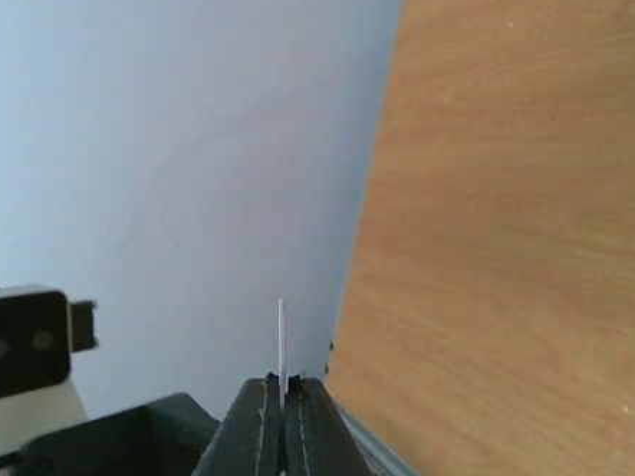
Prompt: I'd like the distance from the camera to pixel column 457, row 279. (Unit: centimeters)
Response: I'd say 49.5 cm.

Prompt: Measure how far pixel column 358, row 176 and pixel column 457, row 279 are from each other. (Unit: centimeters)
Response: Approximately 28.7 cm.

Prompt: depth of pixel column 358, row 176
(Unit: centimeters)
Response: 74.8 cm.

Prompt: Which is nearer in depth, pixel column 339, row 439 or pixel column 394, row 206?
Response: Going with pixel column 339, row 439.

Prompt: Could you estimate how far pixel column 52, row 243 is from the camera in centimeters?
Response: Its depth is about 61.5 cm.

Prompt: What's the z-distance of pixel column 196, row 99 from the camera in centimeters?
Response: Estimated at 65.5 cm.

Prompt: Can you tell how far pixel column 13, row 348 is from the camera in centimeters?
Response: Maybe 22.3 cm.

